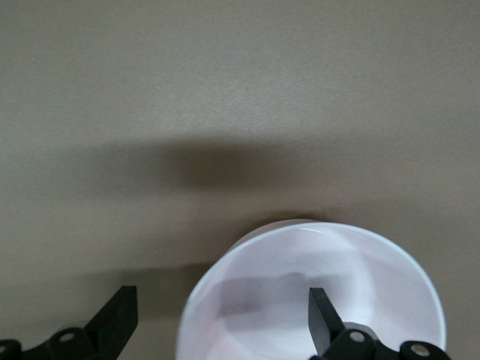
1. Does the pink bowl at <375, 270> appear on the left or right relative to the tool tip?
Right
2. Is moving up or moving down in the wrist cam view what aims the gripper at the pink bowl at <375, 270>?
Up
